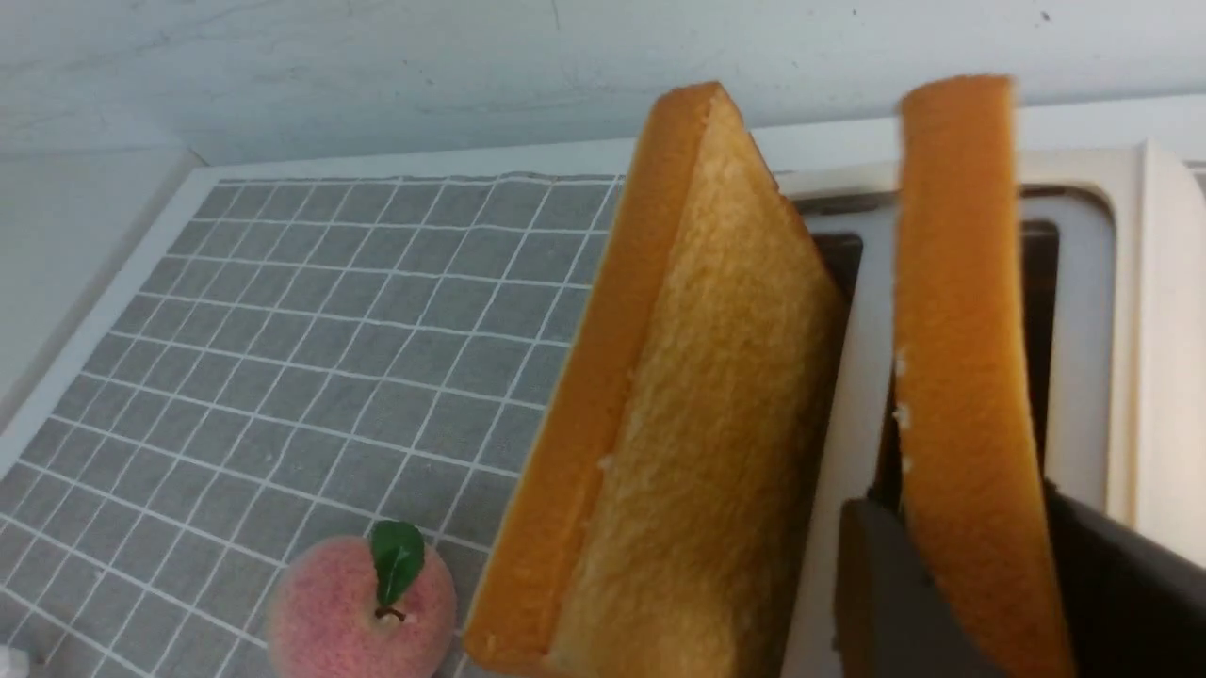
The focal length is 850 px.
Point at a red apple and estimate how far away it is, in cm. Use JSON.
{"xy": [336, 638], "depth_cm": 34.5}
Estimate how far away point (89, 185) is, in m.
0.942
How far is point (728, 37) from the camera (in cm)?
45.8
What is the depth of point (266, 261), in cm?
67.3
